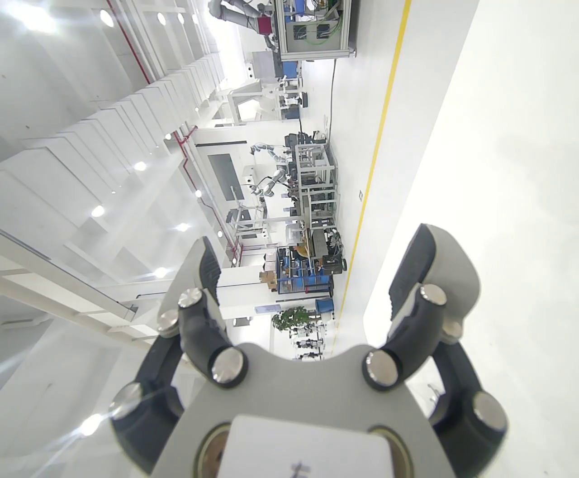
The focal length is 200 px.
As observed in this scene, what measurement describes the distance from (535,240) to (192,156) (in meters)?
7.45

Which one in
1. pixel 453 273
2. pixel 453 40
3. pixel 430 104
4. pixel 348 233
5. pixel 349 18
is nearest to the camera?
pixel 453 273

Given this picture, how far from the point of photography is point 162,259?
17.916 feet

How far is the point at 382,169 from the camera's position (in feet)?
6.92

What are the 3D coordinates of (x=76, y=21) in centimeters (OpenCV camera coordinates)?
(-403.2, -352.4, 344.0)

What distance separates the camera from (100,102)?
397.2 centimetres

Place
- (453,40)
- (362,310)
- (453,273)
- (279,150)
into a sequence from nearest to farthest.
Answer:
1. (453,273)
2. (453,40)
3. (362,310)
4. (279,150)

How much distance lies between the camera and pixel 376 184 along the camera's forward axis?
227.1 cm

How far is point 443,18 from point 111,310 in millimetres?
6286

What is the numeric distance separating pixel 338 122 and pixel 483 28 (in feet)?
12.45

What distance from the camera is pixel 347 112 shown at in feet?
10.02

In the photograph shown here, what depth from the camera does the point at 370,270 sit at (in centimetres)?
269.1

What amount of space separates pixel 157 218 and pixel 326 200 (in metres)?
4.47

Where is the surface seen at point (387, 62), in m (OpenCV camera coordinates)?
(0.723, -1.435, 1.795)

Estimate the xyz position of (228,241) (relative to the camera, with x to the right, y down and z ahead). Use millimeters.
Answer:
(-2966, 672, 7587)

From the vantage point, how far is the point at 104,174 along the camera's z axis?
11.872 feet

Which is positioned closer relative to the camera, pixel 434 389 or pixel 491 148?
pixel 491 148

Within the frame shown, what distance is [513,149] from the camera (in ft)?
0.69

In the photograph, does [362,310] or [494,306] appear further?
[362,310]

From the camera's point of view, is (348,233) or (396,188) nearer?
(396,188)

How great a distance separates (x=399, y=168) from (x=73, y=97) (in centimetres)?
556.8

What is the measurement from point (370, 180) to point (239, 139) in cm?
547.0

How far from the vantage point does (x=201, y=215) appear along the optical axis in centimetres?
668.3
